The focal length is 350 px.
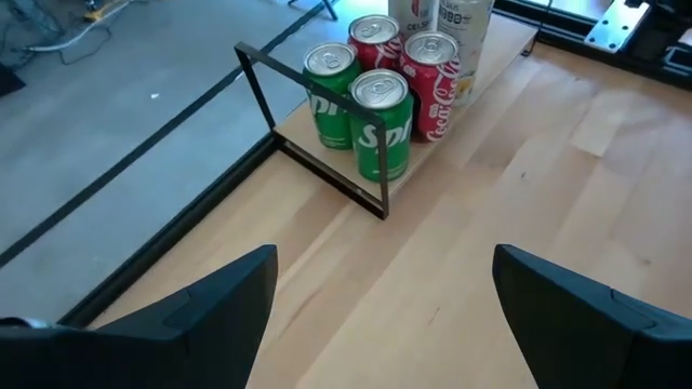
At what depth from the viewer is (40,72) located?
2.119 metres

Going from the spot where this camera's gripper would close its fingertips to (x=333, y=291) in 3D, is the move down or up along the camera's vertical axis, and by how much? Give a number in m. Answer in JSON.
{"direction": "down", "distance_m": 0.090}

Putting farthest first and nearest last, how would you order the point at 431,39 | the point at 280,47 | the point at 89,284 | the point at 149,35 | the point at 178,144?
the point at 149,35 → the point at 280,47 → the point at 178,144 → the point at 89,284 → the point at 431,39

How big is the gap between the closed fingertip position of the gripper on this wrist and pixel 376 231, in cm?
33.6

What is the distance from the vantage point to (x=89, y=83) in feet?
6.656

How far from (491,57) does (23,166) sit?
2198mm

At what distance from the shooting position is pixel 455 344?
0.367m

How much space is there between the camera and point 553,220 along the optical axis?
0.427 m

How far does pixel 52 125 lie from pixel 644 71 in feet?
8.059

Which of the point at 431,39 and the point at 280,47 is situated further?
the point at 280,47

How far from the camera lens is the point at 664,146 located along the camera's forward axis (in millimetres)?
467

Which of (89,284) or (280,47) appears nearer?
(89,284)

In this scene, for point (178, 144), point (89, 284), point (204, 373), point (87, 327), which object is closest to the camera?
point (204, 373)

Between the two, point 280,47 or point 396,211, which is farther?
point 280,47

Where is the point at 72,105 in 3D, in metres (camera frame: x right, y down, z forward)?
(-1.546, -0.520, 1.937)

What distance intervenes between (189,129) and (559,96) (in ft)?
5.481

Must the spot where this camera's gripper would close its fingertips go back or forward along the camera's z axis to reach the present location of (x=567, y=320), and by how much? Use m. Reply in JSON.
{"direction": "back", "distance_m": 0.036}

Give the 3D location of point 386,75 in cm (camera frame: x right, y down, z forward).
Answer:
(3.7, -12.2, 34.6)

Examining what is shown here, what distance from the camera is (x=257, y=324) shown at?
0.091 meters

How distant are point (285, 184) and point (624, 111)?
50.1cm

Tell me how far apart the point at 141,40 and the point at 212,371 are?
107.06 inches

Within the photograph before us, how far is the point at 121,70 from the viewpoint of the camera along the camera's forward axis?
2.067 metres

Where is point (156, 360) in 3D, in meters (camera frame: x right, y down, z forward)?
(-0.029, 0.024, 0.052)

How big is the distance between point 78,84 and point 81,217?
3.246 ft

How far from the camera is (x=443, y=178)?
1.557 ft

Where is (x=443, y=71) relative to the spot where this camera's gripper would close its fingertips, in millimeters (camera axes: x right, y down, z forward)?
(86, -147, 245)

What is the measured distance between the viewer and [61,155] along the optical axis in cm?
174.3
